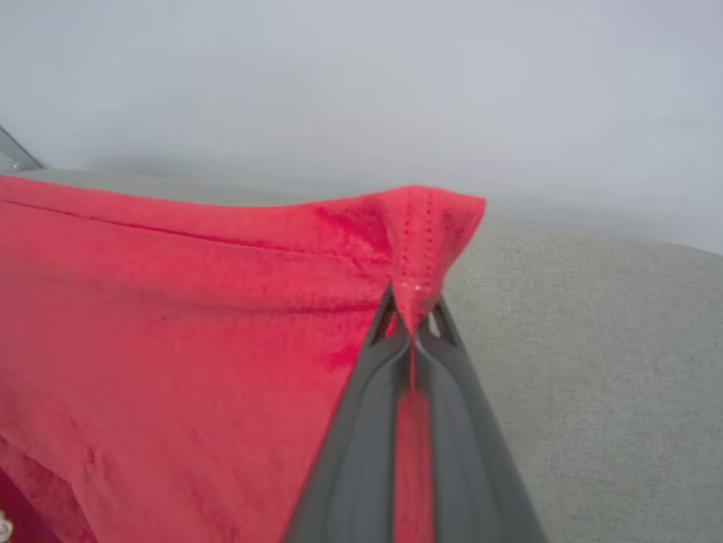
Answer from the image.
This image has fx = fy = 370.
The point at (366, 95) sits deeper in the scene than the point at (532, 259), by 10.8 cm.
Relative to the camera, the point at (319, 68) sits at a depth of 46.5 cm.
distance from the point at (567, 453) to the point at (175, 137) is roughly 70.4 cm
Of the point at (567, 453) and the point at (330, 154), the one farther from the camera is the point at (330, 154).
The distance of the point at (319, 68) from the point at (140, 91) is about 30.8 cm.
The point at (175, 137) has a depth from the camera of 64.6 cm.
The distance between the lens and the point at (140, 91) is 58.8 cm.
